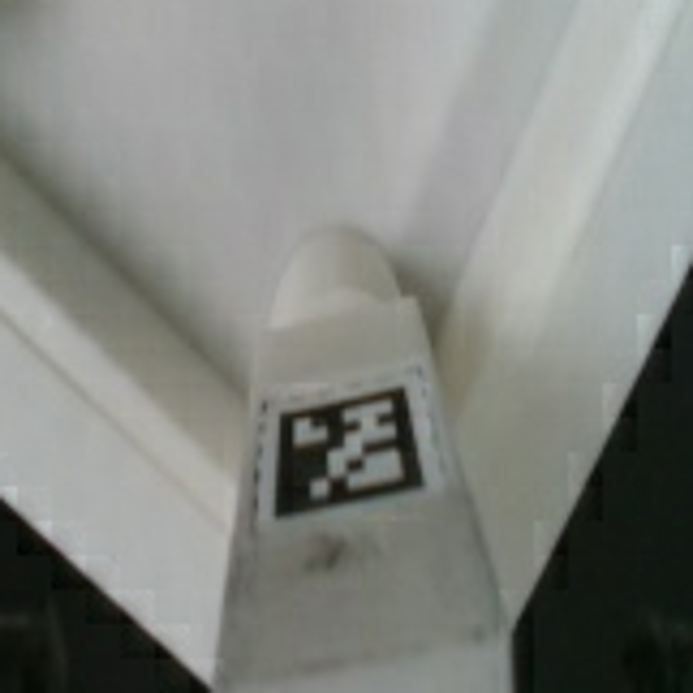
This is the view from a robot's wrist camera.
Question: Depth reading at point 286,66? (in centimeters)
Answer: 15.1

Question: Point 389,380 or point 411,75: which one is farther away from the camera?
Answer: point 411,75

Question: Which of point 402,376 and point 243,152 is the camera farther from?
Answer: point 243,152

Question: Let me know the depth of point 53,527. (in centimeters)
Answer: 13.9

